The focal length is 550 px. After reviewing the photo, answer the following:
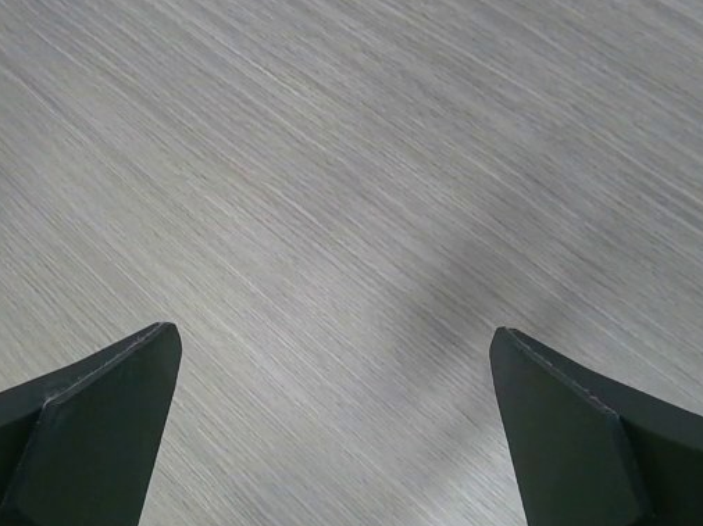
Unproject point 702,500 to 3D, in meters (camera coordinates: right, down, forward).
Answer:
(0.041, 0.028, 0.063)

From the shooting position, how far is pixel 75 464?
9.2 centimetres

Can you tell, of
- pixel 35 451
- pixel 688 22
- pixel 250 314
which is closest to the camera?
pixel 35 451

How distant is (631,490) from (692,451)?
1.6 cm

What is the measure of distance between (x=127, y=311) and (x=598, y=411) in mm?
315

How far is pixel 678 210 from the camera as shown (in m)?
0.253

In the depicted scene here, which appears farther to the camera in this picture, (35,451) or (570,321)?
(570,321)

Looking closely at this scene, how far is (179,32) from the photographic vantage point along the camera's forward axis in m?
0.339

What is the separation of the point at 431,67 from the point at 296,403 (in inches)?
7.80

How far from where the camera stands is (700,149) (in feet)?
0.826

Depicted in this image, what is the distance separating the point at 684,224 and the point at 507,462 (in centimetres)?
14.2

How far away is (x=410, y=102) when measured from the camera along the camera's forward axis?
0.293 metres

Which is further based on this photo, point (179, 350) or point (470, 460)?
point (470, 460)

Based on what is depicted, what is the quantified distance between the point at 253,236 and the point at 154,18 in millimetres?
159

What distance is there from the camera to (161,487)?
1.088ft

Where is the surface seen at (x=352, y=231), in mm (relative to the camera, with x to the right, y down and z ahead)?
(0, -18, 301)

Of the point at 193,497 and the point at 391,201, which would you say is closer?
the point at 391,201

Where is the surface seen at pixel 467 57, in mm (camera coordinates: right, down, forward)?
(60, -107, 285)

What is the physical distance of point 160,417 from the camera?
0.136 metres

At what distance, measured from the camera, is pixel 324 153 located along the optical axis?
1.008 feet

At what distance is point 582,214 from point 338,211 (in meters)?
0.126

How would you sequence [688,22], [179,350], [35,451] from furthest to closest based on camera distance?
[688,22] > [179,350] > [35,451]

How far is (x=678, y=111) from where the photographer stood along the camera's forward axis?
0.837 feet
